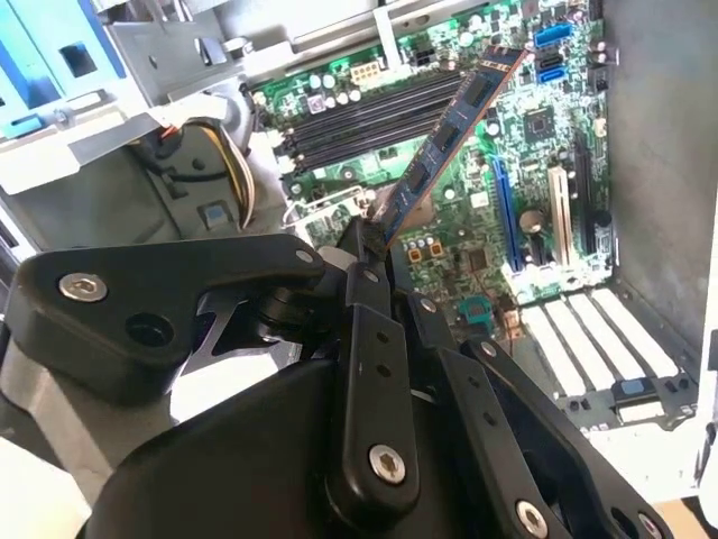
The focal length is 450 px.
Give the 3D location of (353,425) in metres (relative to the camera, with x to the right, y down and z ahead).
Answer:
(-0.001, 0.024, 0.067)

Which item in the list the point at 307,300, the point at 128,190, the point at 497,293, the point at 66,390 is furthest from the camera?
the point at 497,293

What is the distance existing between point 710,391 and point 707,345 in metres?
0.04

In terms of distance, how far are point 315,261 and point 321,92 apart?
0.781 ft

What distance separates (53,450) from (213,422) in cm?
2.9

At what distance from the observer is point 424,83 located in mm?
310

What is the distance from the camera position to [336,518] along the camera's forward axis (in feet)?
0.20

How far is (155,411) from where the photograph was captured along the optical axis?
67mm

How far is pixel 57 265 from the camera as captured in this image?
7.0 centimetres

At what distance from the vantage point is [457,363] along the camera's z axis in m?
0.10

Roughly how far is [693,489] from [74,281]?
28.81 inches

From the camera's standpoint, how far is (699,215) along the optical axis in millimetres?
255

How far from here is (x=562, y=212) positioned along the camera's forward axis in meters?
0.35

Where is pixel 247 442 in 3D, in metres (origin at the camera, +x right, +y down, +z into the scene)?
(-0.016, 0.025, 0.065)

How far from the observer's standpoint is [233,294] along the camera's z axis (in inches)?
3.75

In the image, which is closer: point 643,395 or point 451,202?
point 643,395

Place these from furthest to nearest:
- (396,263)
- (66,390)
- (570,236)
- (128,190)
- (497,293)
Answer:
(497,293), (570,236), (128,190), (396,263), (66,390)

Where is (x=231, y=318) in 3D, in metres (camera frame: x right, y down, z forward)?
(-0.029, 0.011, 0.102)

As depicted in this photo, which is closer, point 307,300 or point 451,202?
point 307,300

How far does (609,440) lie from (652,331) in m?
0.12

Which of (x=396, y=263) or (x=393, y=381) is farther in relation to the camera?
(x=396, y=263)

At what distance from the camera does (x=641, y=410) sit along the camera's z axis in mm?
282

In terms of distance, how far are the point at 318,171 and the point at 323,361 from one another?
0.28 meters
